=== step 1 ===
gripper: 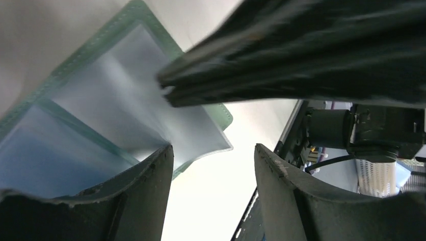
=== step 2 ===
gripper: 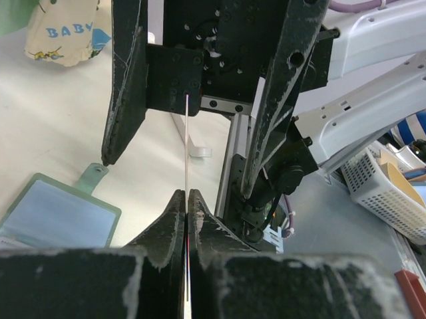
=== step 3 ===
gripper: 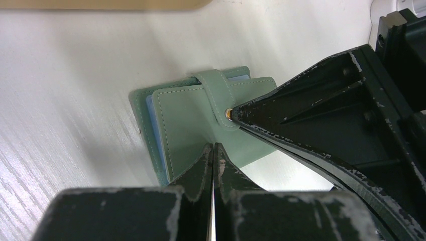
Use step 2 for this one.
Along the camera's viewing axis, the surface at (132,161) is 40.1 cm out.
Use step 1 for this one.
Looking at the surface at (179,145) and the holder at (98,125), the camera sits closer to the holder at (98,125).
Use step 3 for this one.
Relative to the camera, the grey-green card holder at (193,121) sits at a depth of 14.3 cm.
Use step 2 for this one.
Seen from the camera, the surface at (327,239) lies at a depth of 57.5 cm.
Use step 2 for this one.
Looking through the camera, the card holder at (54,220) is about 27.5 cm away.
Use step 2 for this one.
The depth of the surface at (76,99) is 41.7 cm.
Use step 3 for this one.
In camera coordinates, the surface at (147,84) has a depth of 14.8 cm.
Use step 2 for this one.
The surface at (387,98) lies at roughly 36.6 cm from the camera.
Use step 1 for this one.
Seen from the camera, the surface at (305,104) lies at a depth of 36.3 cm.
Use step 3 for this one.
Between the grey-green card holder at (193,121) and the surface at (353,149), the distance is 9.0 cm.
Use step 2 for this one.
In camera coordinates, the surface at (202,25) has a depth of 19.4 cm.
